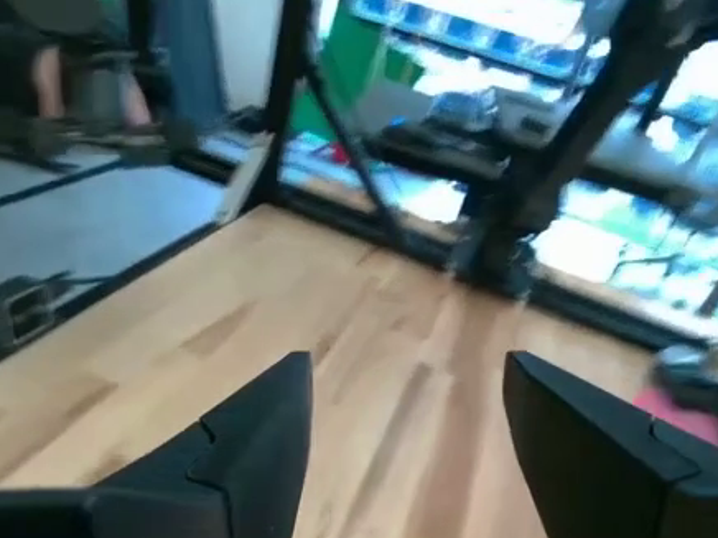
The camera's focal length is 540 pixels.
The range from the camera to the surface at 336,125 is 75.3 cm.
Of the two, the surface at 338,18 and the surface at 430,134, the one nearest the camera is the surface at 430,134.
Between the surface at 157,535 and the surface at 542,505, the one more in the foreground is the surface at 157,535.
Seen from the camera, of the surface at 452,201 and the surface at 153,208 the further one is the surface at 153,208.
